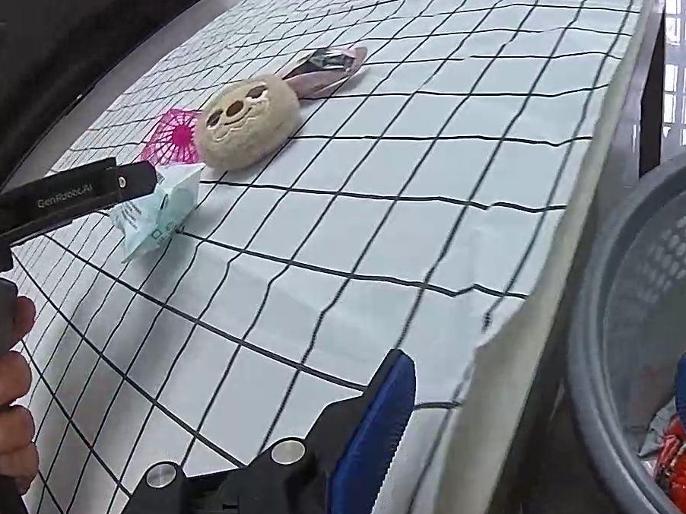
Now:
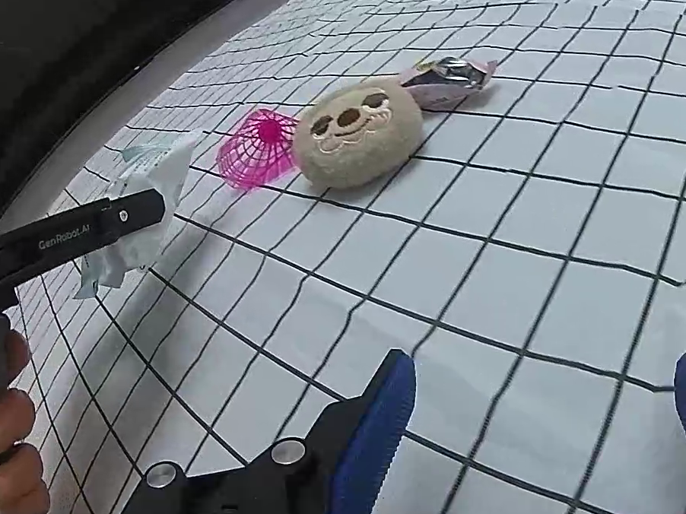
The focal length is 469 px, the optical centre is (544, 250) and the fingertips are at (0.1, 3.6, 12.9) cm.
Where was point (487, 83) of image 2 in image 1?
[358, 69]
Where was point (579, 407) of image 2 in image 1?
[387, 314]
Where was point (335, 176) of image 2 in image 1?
[226, 159]
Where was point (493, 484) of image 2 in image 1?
[322, 386]
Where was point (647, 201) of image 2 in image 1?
[473, 145]
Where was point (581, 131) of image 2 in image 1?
[429, 97]
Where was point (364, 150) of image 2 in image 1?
[247, 134]
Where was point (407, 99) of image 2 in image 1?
[284, 89]
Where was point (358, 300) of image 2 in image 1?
[235, 254]
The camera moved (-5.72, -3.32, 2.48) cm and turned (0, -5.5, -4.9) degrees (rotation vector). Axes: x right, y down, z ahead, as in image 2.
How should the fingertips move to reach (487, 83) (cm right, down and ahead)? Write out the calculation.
Same point in image 1: (358, 69)
Lens distortion: too large to triangulate
Estimated depth ~ 28.5 cm
Right of the camera ~ -3.7 cm
Down from the camera ~ -10.7 cm
Offset = (right, down, depth) - fingertips = (-3.7, -10.7, 28.5) - (0.1, 3.6, 12.9) = (-3.8, -14.3, 15.6) cm
Between the fingers? no
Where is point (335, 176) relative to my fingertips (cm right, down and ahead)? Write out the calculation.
Same point in image 1: (226, 159)
Lens distortion: too large to triangulate
Estimated depth ~ 23.0 cm
Right of the camera ~ -11.1 cm
Down from the camera ~ -4.0 cm
Offset = (right, down, depth) - fingertips = (-11.1, -4.0, 23.0) - (0.1, 3.6, 12.9) = (-11.2, -7.6, 10.1) cm
Between the fingers? no
